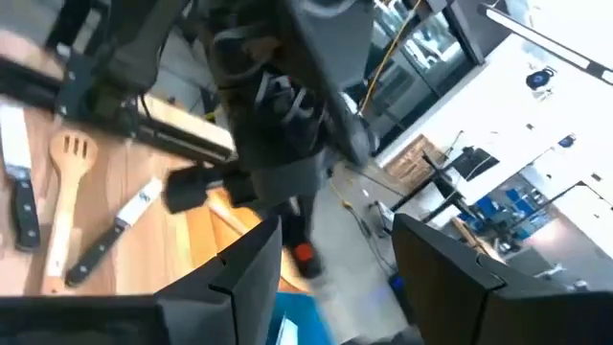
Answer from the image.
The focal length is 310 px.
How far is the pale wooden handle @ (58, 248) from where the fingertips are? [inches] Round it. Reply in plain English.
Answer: Right now, the pale wooden handle @ (58, 248) is 16 inches from the gripper tips.
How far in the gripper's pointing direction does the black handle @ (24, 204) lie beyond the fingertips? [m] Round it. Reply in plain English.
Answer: The along-axis distance from the fingertips to the black handle @ (24, 204) works out to 0.23 metres.
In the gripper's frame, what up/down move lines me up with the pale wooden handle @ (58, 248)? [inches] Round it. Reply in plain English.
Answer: The TCP, moving up or down in the gripper frame to center on the pale wooden handle @ (58, 248), needs to go 6 inches down.
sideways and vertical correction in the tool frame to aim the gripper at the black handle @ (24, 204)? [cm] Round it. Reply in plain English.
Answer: The sideways and vertical offset from the gripper's axis to the black handle @ (24, 204) is 36 centimetres to the left and 11 centimetres down.
